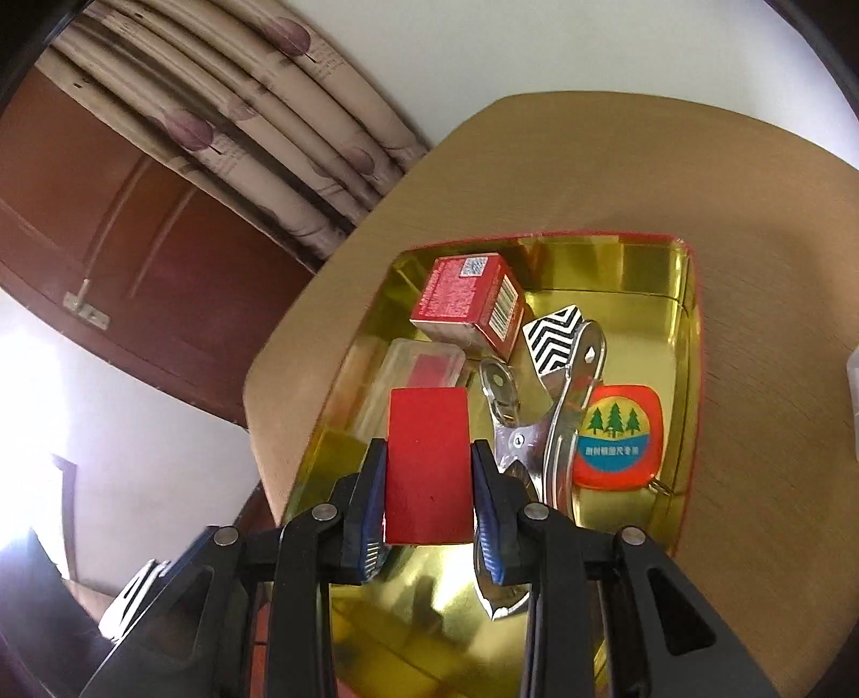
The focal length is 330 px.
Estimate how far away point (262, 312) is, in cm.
88.0
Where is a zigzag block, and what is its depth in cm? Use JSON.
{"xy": [555, 335], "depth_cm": 12.9}
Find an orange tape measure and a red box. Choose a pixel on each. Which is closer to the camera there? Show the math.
Orange tape measure: at (617, 435), depth ≈ 10.9 cm
Red box: at (467, 300), depth ≈ 14.8 cm
Comparison: 10.9 < 14.8
Closer to the camera: orange tape measure
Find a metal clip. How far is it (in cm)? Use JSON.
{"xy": [569, 419], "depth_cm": 11.6}
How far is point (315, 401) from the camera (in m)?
0.277
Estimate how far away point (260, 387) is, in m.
0.360
